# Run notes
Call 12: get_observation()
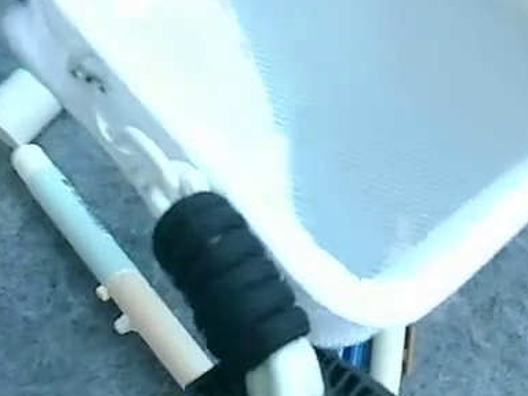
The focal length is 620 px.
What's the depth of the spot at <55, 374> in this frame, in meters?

0.206

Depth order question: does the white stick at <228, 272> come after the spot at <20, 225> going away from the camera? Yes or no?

no

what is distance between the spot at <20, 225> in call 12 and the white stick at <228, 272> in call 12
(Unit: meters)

0.144

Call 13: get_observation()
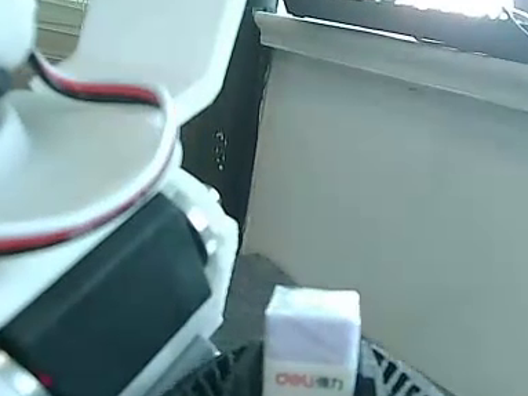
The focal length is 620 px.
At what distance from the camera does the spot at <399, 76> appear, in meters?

0.551

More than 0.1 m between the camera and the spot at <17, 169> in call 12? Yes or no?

yes

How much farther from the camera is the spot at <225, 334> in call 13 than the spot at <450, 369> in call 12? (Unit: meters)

0.353

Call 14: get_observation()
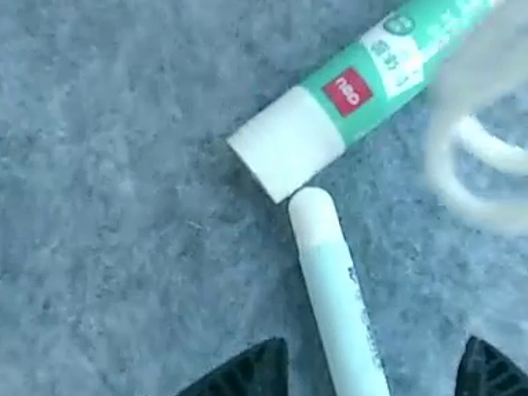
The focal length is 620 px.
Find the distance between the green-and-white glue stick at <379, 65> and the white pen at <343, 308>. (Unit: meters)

0.059

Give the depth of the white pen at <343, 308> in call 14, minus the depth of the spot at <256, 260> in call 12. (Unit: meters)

0.033

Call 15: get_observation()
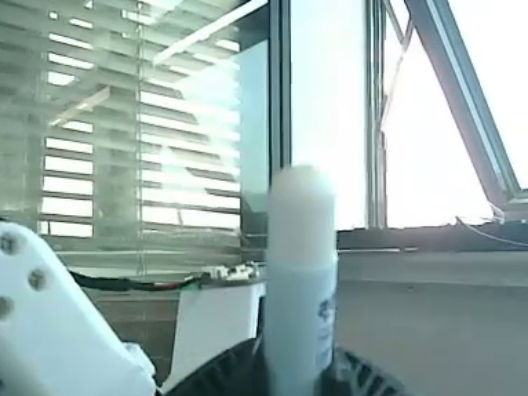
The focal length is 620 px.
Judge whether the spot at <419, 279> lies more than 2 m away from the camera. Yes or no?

no

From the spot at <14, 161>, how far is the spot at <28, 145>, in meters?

0.025

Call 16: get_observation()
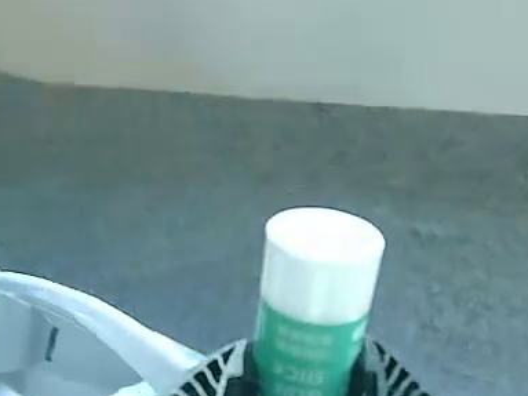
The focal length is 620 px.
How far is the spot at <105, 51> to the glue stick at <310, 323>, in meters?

0.605

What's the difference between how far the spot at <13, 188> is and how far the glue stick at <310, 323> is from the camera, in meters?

0.480

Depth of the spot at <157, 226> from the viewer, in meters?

0.515

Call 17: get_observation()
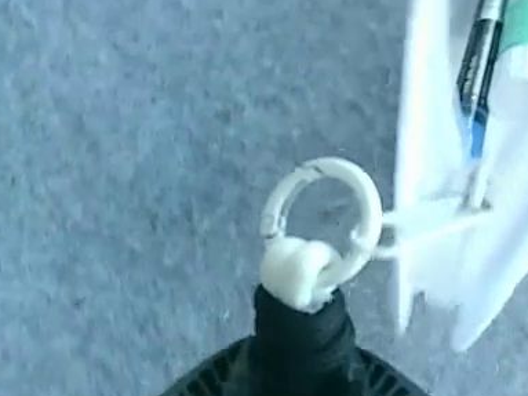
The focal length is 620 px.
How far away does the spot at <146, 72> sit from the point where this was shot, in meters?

0.315

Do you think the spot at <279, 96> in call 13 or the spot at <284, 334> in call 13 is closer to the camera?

spot at <284, 334> in call 13

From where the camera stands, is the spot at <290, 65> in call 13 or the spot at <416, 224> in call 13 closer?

spot at <416, 224> in call 13

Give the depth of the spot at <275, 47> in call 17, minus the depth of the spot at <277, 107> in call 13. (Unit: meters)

-0.395

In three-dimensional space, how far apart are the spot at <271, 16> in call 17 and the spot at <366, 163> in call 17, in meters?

0.094

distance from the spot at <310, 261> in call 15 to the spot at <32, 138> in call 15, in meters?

0.692

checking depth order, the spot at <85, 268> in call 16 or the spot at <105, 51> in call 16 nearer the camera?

spot at <85, 268> in call 16

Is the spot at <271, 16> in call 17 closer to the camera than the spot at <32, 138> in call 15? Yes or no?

yes

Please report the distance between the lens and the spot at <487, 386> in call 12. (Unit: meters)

0.205

